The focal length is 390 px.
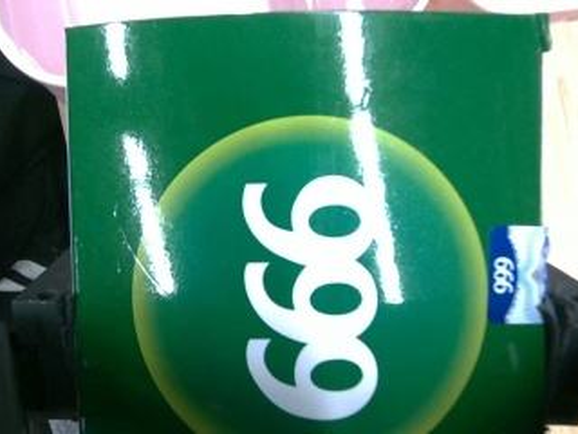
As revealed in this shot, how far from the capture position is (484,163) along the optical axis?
0.066 meters

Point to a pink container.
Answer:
(27,46)

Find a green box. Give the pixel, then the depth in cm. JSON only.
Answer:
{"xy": [304, 225], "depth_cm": 6.4}

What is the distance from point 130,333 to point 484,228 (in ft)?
0.201

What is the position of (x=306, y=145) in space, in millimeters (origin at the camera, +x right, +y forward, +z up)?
(3, 63, 11)

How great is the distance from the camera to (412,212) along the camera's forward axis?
0.215 feet

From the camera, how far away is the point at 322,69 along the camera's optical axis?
0.203 feet

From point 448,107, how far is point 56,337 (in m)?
0.076

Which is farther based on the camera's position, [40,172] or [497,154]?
[40,172]

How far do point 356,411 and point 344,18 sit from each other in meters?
0.063

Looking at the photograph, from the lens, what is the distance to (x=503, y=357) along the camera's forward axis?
70 mm

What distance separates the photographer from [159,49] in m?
0.060

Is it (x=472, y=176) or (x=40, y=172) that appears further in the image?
(x=40, y=172)

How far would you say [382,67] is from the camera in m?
0.063

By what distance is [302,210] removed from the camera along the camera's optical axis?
64mm

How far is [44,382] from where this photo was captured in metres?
0.066

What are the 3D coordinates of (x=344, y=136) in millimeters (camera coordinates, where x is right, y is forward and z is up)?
(9, 63, 13)
